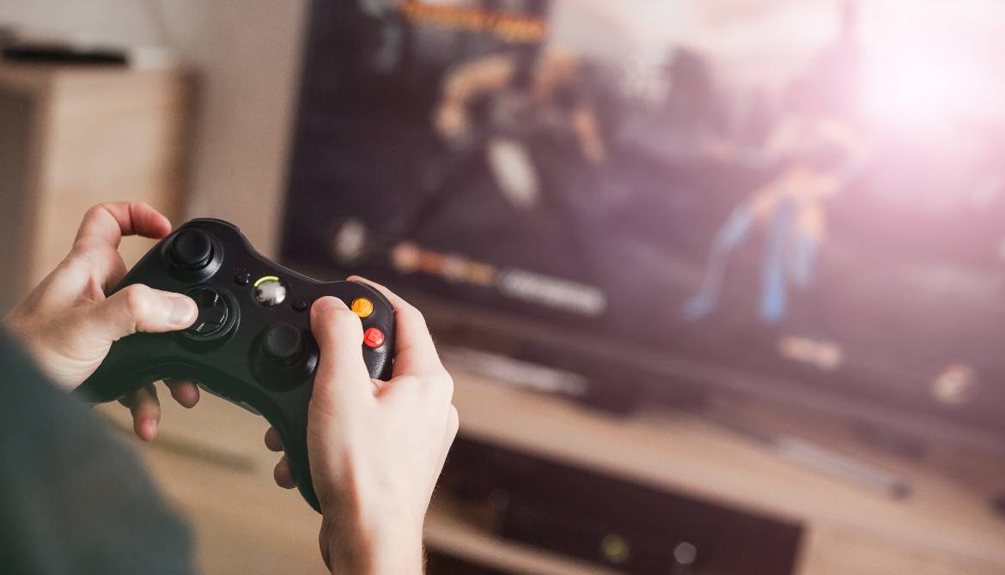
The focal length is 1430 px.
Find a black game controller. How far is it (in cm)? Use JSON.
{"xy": [241, 333], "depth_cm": 66.0}
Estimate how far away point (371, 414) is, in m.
0.60
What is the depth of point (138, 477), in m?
0.40
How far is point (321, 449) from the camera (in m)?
0.60
